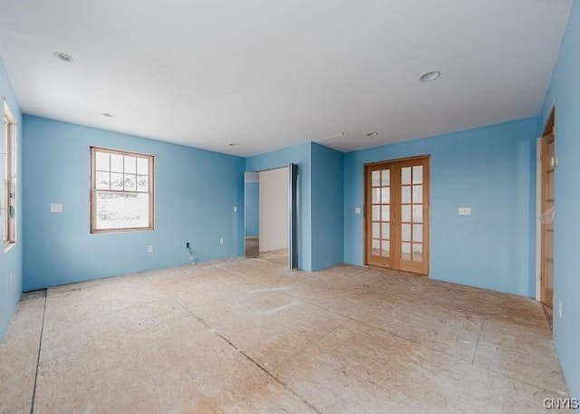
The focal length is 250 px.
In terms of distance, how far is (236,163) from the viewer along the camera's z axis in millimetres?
6133

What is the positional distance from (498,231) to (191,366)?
4308mm

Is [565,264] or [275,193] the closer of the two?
[565,264]

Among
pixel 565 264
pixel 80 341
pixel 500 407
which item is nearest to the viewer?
pixel 500 407

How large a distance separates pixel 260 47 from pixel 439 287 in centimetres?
398

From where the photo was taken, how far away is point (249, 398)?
5.16 ft

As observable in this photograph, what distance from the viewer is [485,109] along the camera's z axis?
320 cm

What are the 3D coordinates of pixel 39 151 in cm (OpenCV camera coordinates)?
(-364, -80, 363)

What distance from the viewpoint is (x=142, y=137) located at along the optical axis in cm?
458

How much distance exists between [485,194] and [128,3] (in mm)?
4720

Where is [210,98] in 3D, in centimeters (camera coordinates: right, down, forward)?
(-94, -129, 296)

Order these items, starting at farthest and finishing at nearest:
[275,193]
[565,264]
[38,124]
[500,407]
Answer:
[275,193]
[38,124]
[565,264]
[500,407]

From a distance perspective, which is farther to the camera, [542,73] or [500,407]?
[542,73]

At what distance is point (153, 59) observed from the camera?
7.15ft

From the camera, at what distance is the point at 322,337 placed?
2.30 m

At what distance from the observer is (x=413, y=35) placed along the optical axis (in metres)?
1.86

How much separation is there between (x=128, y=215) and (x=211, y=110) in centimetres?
269

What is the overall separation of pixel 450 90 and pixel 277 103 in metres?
1.93

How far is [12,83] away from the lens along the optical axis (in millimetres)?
2650

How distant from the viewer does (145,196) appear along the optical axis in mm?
4766

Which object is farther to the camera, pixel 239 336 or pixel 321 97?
pixel 321 97

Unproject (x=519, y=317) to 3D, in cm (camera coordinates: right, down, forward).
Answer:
(251, 121, 274)

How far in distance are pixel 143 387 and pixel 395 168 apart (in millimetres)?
4800
